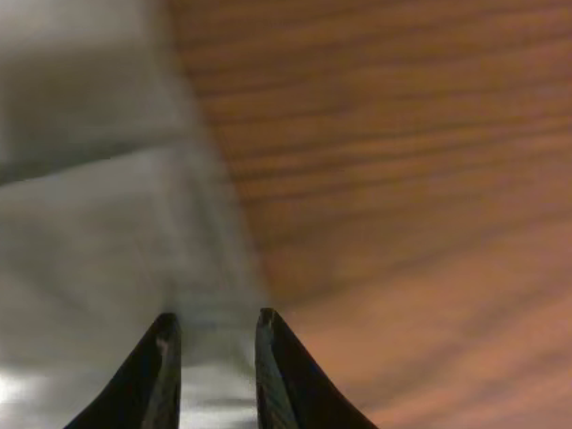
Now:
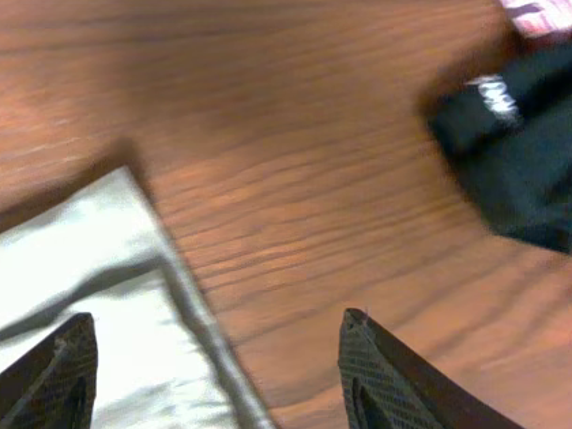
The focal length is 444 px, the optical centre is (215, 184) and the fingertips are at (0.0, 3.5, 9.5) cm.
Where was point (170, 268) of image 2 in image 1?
[184, 148]
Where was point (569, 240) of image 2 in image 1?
out of view
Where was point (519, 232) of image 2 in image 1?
out of view
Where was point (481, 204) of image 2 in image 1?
out of view
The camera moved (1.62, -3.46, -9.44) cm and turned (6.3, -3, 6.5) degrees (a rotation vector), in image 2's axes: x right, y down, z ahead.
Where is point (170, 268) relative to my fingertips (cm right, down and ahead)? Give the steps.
Match in image 1: (184, 148)
Lens distortion: small
With the camera's turn undone = (184, 148) rotated by (-6.3, 3, -6.5) degrees = (206, 199)
Shift in y = 199 - 268 = -69 px
Pixels from centre = 199 - 184 = 15 px
Depth = (focal length * move down - pixels from centre * move ahead) / shift = (444 * (-3.46) - 15 * (-9.44)) / (-69) = (-1536.24 - (-141.6)) / (-69) = -1394.64 / (-69) = 20.2 cm
Right of the camera = (x - centre x) * depth / focal length = (170 - 215) * 20.2 / 444 = -2.0 cm
Down from the camera = (y - centre y) * depth / focal length = (268 - 184) * 20.2 / 444 = 3.8 cm
Offset = (right, down, depth) - fingertips = (-2.0, 3.8, 20.2) - (0.0, 3.5, 9.5) = (-2.0, 0.3, 10.7) cm
Between the fingers? no
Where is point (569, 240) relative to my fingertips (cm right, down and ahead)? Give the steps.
Match in image 1: out of view, so can't triangulate
Estimated depth: about 22.0 cm
Right of the camera: about 17.8 cm
Down from the camera: about 2.8 cm
Offset = (right, down, depth) - fingertips = (17.8, 2.8, 22.0) - (0.0, 3.5, 9.5) = (17.8, -0.7, 12.5) cm
Between the fingers? no
